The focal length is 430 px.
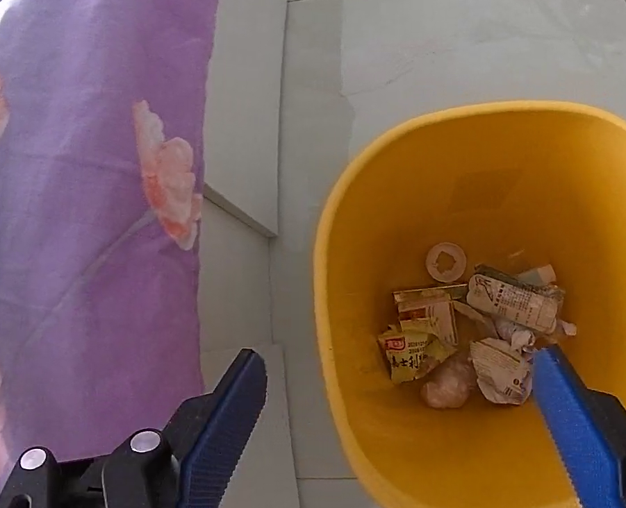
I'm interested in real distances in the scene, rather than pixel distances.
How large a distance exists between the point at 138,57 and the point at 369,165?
0.13 meters

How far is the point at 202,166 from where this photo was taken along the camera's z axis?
9.62 inches

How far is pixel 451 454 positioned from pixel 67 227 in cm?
26.0

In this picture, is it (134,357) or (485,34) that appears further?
(485,34)

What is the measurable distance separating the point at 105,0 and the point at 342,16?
584 millimetres

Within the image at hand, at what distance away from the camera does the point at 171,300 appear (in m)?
0.20

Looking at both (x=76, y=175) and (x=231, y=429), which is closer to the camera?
(x=231, y=429)

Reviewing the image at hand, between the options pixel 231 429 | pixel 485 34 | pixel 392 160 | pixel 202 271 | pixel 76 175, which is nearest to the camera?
pixel 231 429

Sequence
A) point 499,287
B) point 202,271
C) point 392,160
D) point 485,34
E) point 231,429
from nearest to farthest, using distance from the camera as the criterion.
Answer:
point 231,429 → point 392,160 → point 499,287 → point 202,271 → point 485,34

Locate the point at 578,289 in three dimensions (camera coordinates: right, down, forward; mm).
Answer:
(227, 33, 316)

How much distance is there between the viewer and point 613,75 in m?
0.53

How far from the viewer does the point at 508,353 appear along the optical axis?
1.110 ft

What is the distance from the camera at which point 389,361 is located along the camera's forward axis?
34.5cm

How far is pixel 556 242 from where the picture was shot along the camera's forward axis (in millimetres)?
319

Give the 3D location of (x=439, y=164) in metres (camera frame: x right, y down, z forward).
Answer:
(0.074, -0.053, 0.242)

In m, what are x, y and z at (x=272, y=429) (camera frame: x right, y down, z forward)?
(-0.059, 0.222, 0.511)

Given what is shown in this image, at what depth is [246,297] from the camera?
20.22 inches

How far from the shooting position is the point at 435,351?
0.36m

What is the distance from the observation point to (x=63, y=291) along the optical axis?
15.5cm

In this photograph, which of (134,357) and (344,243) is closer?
(134,357)

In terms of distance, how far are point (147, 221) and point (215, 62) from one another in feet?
0.94

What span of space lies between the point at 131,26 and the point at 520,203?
29.9cm

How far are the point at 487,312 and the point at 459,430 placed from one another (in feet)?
0.37
